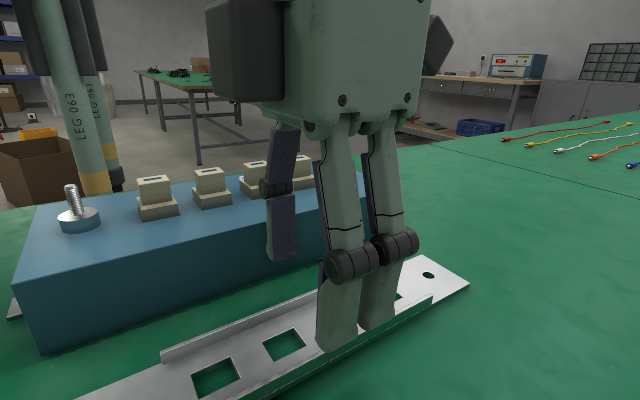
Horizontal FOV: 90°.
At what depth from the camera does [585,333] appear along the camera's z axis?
0.228m

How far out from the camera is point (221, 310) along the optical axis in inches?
9.37

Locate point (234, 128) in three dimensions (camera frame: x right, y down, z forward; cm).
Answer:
(-131.7, -110.1, 493.7)

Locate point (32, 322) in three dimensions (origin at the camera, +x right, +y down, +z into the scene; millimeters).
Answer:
(-168, 71, 187)

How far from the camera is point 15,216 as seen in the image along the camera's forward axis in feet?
1.196

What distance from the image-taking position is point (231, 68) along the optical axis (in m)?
0.118

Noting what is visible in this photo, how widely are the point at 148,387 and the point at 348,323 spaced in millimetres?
118

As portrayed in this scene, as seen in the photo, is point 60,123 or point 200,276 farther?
point 60,123

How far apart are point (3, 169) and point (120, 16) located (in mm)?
5935

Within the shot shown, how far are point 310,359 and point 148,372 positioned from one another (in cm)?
9.3

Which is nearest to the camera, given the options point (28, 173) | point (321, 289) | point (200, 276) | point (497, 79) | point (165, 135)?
point (321, 289)

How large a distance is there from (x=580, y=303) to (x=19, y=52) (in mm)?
7951

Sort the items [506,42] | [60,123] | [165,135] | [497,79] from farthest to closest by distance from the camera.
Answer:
[60,123]
[165,135]
[506,42]
[497,79]

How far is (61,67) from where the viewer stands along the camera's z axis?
1.652 feet

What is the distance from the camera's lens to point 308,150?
3.842 m

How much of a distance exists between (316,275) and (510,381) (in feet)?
0.502

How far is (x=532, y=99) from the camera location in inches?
135.40

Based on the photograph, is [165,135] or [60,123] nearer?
[165,135]

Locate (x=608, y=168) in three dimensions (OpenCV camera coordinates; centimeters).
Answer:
(55.9, -6.1, 62.1)

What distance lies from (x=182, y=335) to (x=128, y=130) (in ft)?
17.075

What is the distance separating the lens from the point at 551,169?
23.73 inches

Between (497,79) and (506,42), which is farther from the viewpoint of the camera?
(506,42)

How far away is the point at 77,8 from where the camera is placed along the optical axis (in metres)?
0.493
